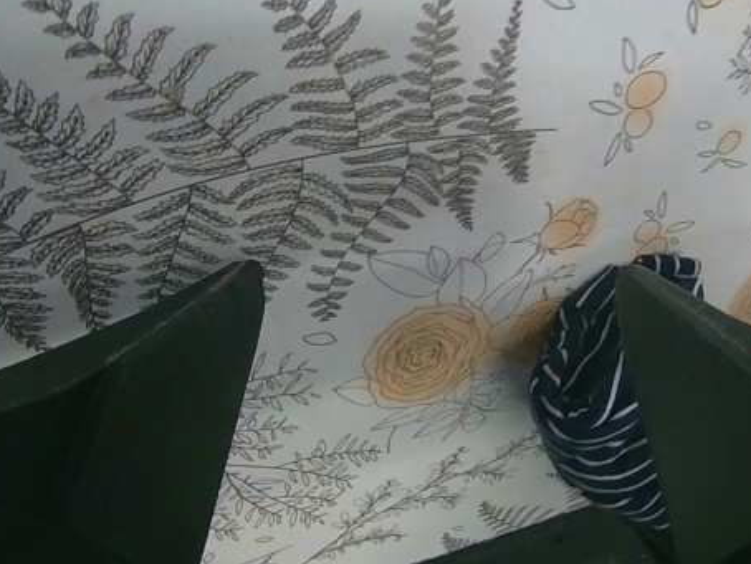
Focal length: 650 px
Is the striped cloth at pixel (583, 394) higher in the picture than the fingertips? No.
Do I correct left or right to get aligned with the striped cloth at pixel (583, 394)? Right.
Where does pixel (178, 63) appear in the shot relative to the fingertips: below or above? Above.
